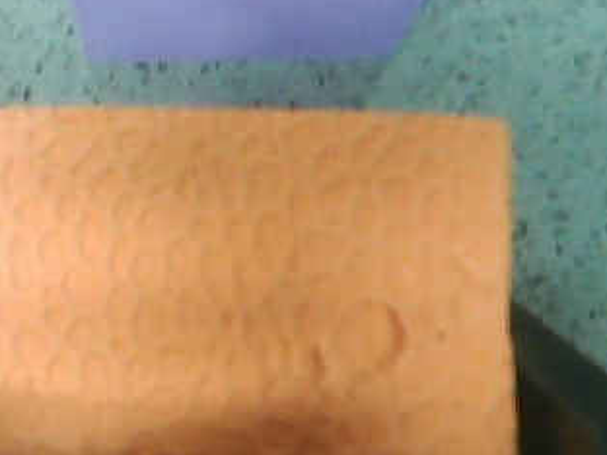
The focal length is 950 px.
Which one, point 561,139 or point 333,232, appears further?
point 561,139

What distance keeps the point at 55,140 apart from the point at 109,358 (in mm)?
23

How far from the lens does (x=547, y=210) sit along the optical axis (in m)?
0.186

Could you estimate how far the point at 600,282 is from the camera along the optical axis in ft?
0.603

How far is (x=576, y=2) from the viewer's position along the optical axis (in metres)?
0.195

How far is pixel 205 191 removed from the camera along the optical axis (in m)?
0.095

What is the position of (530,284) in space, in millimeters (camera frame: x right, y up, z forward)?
(41, -10, 182)

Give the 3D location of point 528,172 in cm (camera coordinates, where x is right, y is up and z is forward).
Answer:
(4.3, 1.1, 18.7)

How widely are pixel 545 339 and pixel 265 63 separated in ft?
0.325

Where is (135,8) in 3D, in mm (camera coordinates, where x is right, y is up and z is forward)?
(-28, 37, 157)

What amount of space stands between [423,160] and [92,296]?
0.116ft

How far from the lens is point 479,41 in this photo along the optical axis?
0.627 feet

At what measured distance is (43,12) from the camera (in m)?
0.183

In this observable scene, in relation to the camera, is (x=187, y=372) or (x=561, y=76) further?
(x=561, y=76)

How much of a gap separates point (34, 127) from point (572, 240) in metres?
0.119

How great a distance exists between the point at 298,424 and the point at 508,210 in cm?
2.9

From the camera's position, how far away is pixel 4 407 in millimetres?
92

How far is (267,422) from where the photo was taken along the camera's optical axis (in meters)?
0.091

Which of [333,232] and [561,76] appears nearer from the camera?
[333,232]

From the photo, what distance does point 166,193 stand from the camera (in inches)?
3.74
